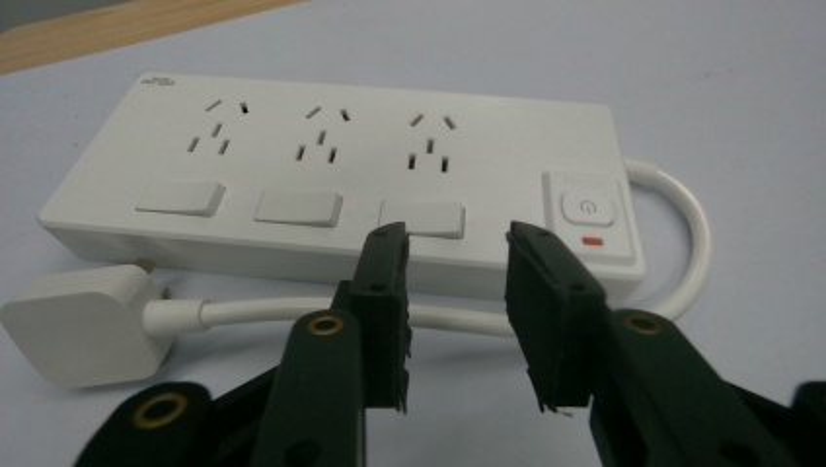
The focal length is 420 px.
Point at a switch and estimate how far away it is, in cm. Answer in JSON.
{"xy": [189, 199], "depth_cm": 15.1}
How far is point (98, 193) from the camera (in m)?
0.155
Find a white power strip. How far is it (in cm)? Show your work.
Location: (238, 176)
Opposite edges: (76, 165), (632, 208)
Span in pixels = sqrt((632 - 76)^2 + (208 - 165)^2) = 558 px
Actual span ≈ 21.1 cm
Distance from the camera = focal length * actual span / span in pixels = 420 * 21.1 / 558 = 15.9 cm
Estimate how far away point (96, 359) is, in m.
0.130
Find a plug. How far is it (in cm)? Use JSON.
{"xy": [73, 320], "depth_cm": 12.2}
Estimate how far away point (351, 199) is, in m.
0.154
